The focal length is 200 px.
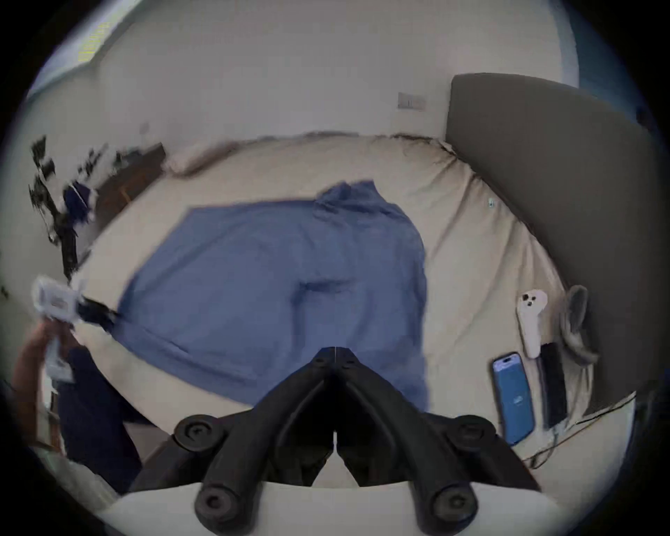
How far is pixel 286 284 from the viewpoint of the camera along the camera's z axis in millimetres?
332

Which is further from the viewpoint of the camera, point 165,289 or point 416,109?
point 416,109

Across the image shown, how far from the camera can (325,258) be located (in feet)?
1.20

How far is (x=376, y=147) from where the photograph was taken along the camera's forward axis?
2.765 ft

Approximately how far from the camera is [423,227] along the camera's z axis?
421 mm

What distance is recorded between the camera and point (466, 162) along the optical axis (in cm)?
76.1

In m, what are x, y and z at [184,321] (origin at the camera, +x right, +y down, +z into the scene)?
(-0.266, 0.094, 0.278)

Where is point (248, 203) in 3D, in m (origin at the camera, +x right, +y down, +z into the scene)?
(-0.246, -0.183, 0.510)

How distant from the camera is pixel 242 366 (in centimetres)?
24.1

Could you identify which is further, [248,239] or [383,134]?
[383,134]

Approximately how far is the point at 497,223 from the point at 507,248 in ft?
0.36

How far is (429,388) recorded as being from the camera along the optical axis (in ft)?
0.72

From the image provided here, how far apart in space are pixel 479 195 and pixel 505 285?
15.67 inches

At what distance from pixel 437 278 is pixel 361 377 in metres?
0.31

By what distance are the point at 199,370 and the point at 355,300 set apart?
10.66 inches

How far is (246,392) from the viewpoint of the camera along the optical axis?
0.22 m

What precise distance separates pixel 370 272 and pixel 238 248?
279mm

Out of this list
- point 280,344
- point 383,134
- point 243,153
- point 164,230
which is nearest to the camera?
point 280,344

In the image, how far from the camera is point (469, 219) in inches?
17.66

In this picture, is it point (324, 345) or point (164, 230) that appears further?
point (164, 230)

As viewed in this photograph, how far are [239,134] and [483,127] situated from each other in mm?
1476

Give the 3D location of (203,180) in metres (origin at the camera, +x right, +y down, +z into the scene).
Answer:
(-0.575, -0.383, 0.688)

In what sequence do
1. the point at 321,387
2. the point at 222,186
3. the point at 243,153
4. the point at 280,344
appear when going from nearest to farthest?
1. the point at 321,387
2. the point at 280,344
3. the point at 222,186
4. the point at 243,153
